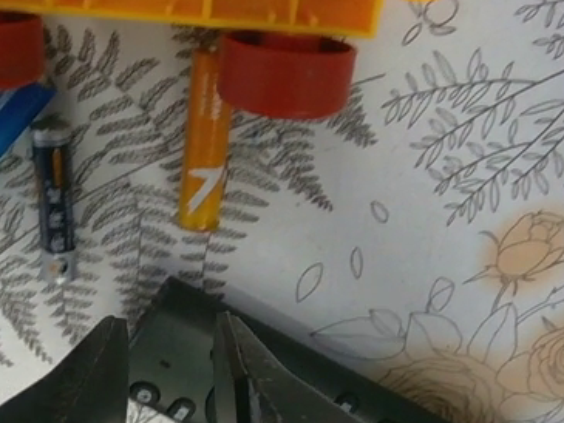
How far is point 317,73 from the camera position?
0.13m

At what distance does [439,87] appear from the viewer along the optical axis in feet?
0.53

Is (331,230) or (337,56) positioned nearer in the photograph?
(337,56)

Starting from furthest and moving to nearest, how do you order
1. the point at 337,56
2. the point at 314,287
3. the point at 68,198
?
1. the point at 314,287
2. the point at 68,198
3. the point at 337,56

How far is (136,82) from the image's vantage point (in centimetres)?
15.7

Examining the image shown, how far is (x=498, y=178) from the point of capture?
0.17 meters

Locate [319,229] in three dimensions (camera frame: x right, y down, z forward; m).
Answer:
(0.009, 0.005, 0.175)

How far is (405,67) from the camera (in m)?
0.16

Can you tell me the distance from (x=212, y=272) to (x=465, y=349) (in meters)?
0.07

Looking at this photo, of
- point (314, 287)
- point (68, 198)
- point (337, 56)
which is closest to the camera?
point (337, 56)

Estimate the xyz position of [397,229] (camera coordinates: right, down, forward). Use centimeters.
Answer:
(2.9, 0.5, 17.7)

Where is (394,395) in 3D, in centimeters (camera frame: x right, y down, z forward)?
(3.0, 5.1, 18.9)

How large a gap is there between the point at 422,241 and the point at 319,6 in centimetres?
7.2

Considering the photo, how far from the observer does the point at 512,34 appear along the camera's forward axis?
6.26 inches

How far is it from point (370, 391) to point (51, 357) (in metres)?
0.09

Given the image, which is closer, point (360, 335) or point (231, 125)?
point (231, 125)

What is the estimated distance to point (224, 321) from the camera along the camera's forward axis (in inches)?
5.40

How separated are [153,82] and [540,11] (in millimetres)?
86

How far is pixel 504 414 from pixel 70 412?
0.15 metres

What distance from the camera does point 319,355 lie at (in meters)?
0.18

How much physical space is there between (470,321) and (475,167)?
0.04m

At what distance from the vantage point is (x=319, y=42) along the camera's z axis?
13.7 centimetres
